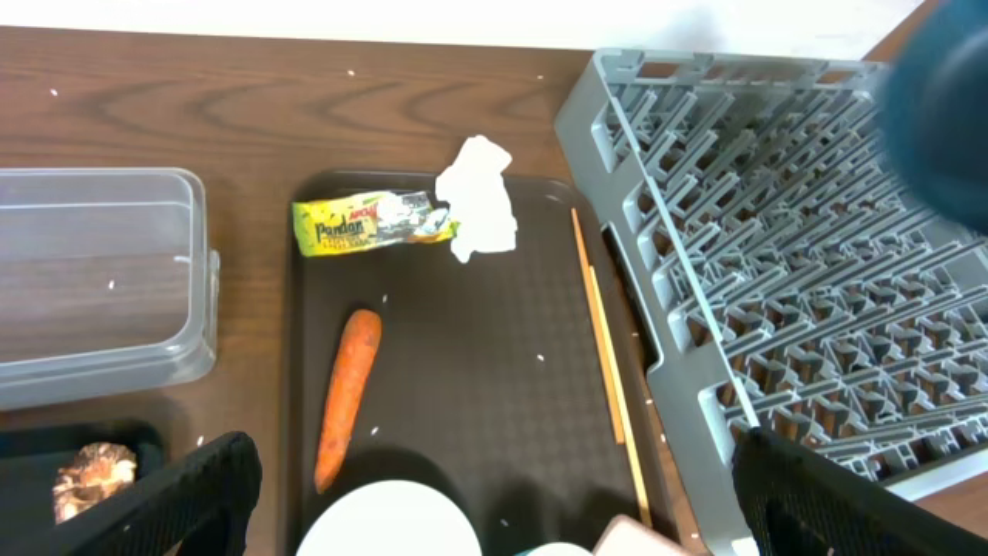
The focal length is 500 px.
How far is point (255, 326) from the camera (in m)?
0.400
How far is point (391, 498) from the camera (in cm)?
33.1
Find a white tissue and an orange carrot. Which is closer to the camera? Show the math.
White tissue: pixel (471, 183), depth: about 48.9 cm
Orange carrot: pixel (362, 332), depth: about 39.0 cm
Depths: 39.0 < 48.9
Closer: orange carrot
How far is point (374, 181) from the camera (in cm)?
48.1
